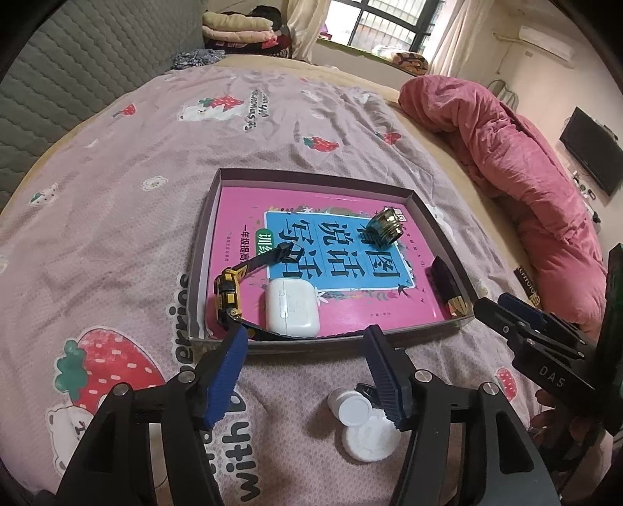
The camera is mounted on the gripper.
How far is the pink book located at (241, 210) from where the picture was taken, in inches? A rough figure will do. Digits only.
11

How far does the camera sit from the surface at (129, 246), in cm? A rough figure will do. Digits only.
21

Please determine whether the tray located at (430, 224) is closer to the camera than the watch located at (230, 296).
No.

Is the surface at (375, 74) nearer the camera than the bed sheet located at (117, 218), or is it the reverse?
bed sheet located at (117, 218)

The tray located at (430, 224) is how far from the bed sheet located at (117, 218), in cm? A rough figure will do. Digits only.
43

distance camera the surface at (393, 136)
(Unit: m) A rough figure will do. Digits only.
0.53

